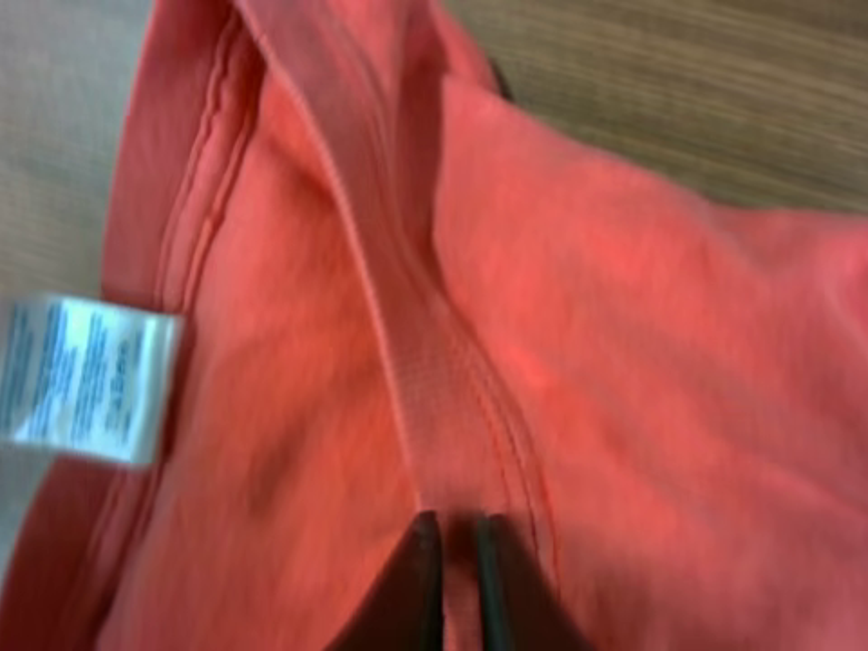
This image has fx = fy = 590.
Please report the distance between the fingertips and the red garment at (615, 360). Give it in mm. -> 69 millimeters
